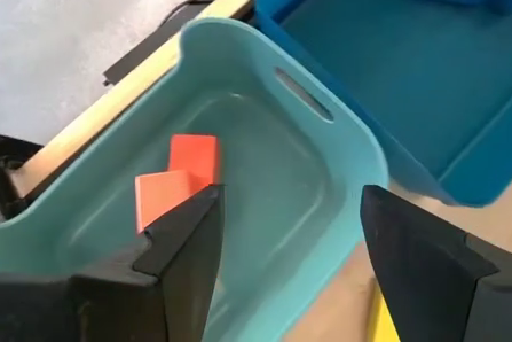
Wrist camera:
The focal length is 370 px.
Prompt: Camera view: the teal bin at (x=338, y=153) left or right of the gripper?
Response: Confirmed: right.

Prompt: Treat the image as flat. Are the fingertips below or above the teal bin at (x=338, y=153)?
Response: In the image, the fingertips are below the teal bin at (x=338, y=153).

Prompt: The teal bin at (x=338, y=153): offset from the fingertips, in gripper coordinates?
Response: Move 1.4 inches to the right, 1.3 inches down and 4.7 inches forward.

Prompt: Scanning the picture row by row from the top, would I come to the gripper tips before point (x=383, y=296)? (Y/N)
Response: Y.

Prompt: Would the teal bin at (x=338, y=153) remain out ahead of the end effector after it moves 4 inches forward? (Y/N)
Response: Y

